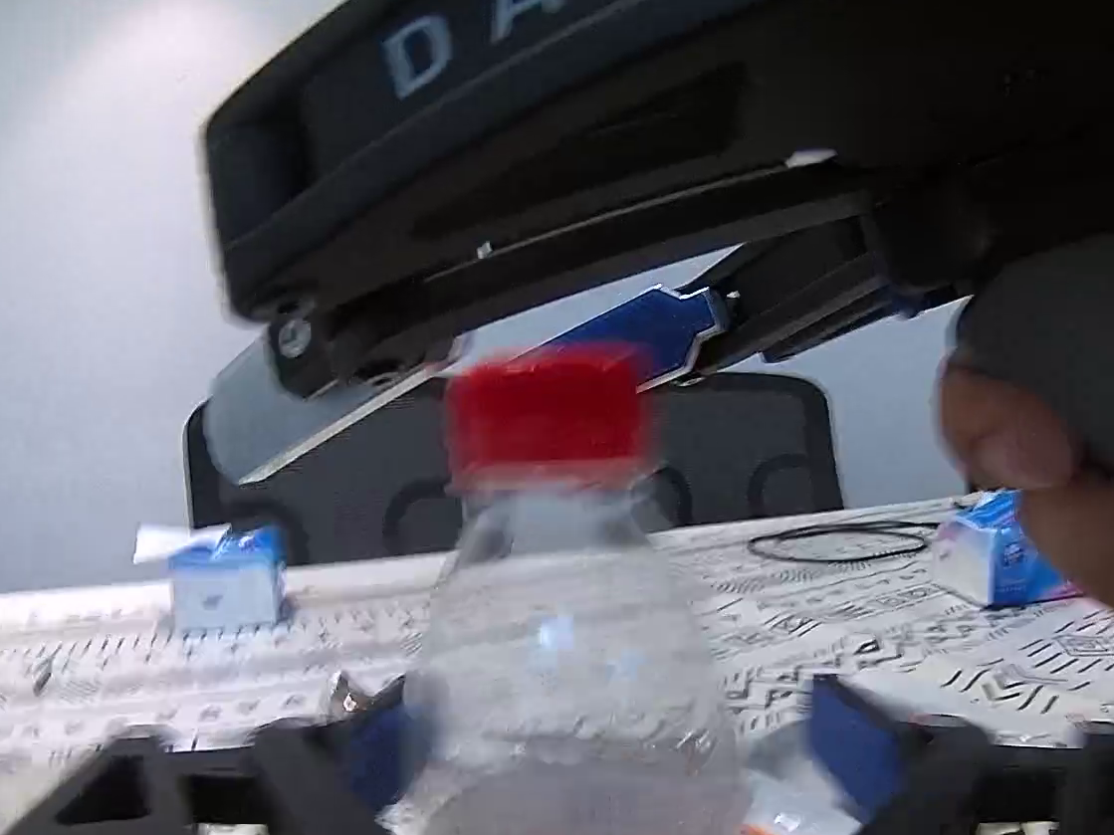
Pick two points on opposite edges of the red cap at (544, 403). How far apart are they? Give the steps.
True size: about 2.2 cm
Edge pixels: (542, 351), (548, 477)
Size in the image = sqrt((548 - 542)^2 + (477 - 351)^2) = 126 px
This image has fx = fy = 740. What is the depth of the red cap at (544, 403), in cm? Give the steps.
Depth = focal length * true size / size in the image = 740 * 2.2 / 126 = 12.9 cm
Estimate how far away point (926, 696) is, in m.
0.402
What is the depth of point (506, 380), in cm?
12.4
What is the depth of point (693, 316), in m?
0.160
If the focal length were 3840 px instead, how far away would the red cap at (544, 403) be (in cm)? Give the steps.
Depth = focal length * true size / size in the image = 3840 * 2.2 / 126 = 67.0 cm
